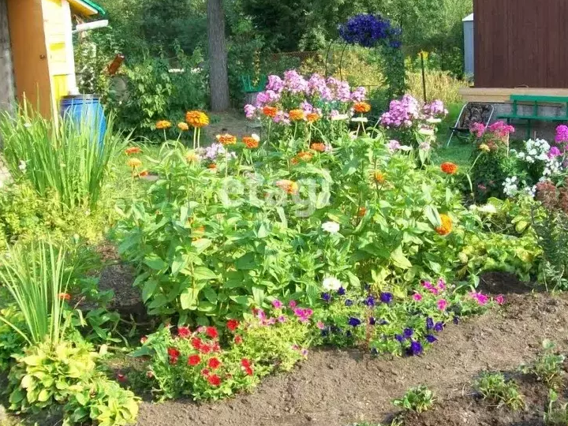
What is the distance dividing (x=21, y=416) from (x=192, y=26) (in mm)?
21461

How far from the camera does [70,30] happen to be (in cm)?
1122

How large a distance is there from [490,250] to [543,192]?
19.0 inches

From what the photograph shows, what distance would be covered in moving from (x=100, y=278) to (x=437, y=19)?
19457 mm

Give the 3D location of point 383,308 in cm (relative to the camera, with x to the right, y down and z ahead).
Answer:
(50, 48, 417)

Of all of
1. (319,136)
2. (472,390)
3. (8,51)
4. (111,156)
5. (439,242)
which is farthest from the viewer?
(8,51)

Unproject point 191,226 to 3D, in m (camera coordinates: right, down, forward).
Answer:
(-0.44, 0.06, 3.94)

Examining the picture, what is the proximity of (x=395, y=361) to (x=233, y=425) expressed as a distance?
915 mm

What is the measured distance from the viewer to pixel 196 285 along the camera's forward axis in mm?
3965

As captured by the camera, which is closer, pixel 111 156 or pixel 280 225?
pixel 280 225

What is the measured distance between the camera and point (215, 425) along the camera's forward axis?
3.48 m

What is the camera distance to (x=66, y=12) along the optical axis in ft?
36.5

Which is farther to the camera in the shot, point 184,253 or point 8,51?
point 8,51

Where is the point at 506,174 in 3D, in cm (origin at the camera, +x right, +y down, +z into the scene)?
(179, -31, 669)

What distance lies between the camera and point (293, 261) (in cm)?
423

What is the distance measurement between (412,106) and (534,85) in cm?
458

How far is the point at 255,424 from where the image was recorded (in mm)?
3483

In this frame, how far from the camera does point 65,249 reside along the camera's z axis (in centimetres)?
471

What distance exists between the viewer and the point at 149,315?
180 inches

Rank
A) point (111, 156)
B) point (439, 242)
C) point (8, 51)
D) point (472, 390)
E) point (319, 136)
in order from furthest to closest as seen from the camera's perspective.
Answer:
point (8, 51) → point (319, 136) → point (111, 156) → point (439, 242) → point (472, 390)

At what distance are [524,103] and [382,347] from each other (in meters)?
7.85

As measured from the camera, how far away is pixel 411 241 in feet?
15.2

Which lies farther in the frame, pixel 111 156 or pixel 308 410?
pixel 111 156
